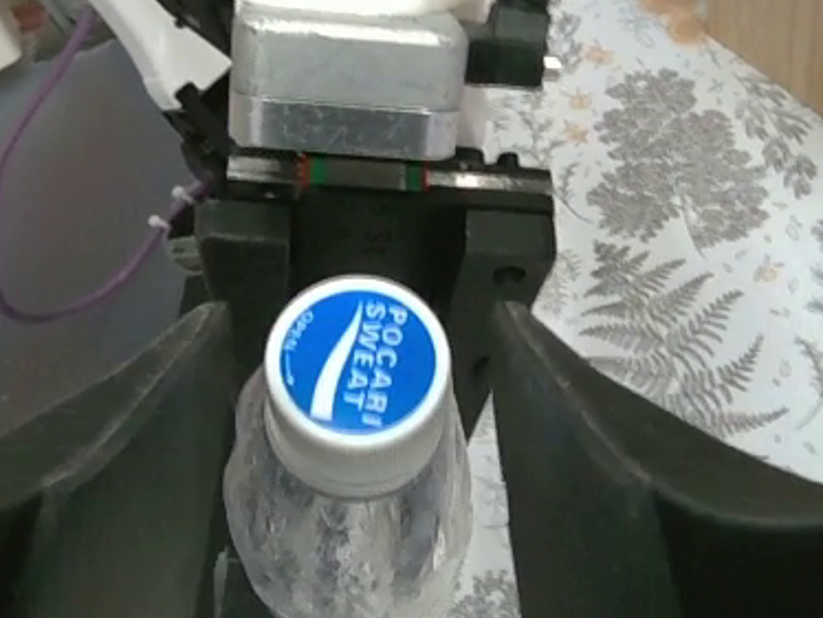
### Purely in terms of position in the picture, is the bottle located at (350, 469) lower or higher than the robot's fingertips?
lower

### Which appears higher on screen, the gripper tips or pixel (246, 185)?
pixel (246, 185)

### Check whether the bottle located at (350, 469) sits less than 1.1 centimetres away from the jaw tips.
no

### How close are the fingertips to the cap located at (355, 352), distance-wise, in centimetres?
1.3 centimetres

